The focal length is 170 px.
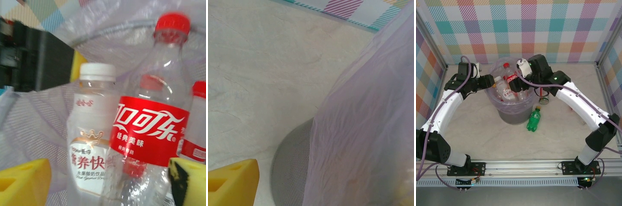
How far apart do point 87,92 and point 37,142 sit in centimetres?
9.2

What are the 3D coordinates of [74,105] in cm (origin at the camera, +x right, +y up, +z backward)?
(-3.0, -0.3, -17.8)

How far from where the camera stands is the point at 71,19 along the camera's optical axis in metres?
0.192

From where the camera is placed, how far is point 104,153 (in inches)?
6.57

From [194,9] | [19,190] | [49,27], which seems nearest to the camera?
[19,190]

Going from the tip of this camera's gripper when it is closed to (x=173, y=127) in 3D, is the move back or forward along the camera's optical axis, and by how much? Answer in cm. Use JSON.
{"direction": "forward", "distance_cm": 3.5}

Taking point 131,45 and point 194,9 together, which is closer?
point 194,9

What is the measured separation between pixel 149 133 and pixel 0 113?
6.09 inches

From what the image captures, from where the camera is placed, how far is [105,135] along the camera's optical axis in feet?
0.556

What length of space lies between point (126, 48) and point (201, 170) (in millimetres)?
161

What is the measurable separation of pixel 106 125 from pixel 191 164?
3.93 inches

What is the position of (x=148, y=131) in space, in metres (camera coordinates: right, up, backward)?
(0.035, -0.021, -0.128)

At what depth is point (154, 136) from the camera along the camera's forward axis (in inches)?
5.00

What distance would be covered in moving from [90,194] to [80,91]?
10.3cm

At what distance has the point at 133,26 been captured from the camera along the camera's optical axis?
181mm

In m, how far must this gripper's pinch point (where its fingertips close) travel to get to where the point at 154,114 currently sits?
0.057

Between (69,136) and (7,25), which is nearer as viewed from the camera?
(7,25)

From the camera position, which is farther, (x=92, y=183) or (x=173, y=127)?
(x=92, y=183)

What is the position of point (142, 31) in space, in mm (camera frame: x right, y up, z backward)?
(43, 79, -184)

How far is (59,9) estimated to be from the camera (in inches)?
24.46

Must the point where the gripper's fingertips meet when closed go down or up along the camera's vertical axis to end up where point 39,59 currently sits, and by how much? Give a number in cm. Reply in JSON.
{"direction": "up", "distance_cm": 7.7}

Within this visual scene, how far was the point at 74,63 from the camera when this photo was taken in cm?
18.3

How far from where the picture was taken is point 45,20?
0.607 metres

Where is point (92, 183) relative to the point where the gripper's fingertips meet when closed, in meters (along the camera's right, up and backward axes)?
(-0.014, -0.044, -0.073)

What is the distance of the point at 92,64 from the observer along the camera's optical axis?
0.170 meters

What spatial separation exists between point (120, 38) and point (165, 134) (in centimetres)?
12.3

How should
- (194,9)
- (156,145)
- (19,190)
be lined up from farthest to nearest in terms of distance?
(194,9) → (156,145) → (19,190)
